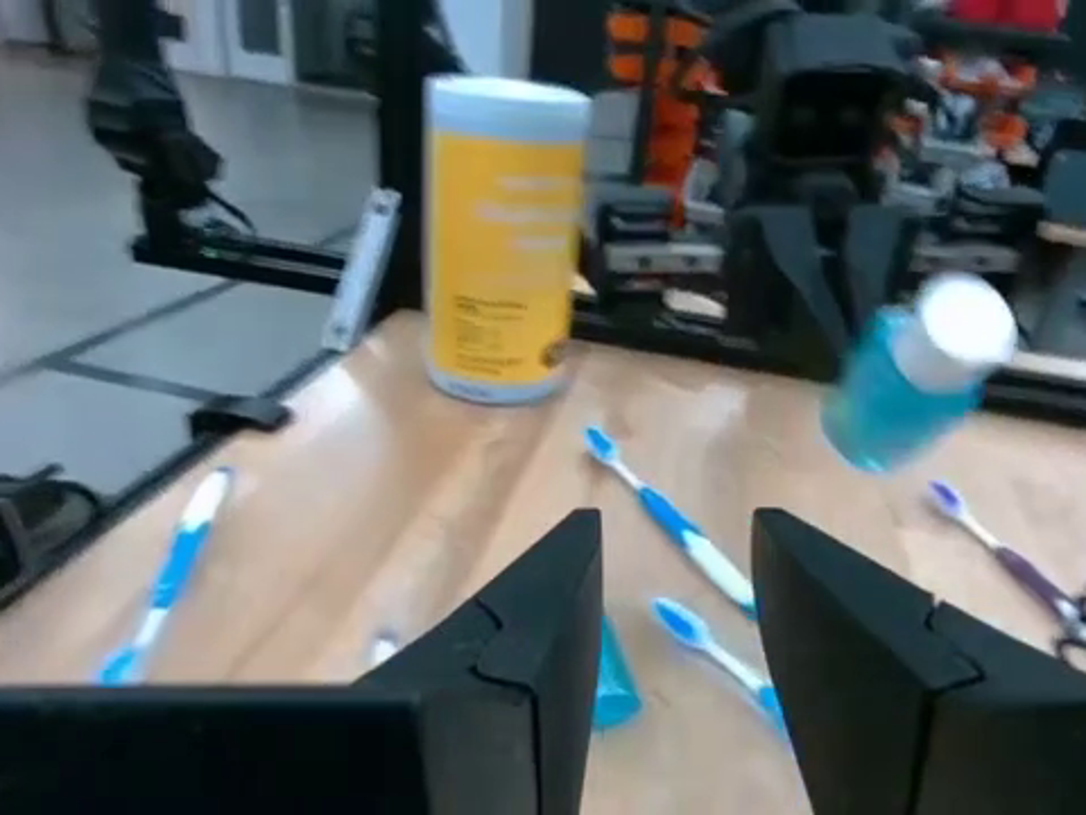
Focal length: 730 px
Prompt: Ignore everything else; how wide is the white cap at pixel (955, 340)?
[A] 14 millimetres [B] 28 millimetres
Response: [B]

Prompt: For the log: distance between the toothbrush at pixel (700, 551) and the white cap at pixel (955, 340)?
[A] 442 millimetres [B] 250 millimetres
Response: [B]

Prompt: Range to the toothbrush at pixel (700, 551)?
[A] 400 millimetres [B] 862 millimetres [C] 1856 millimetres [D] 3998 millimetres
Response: [A]

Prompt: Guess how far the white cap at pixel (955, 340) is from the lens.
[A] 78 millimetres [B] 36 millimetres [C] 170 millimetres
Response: [C]

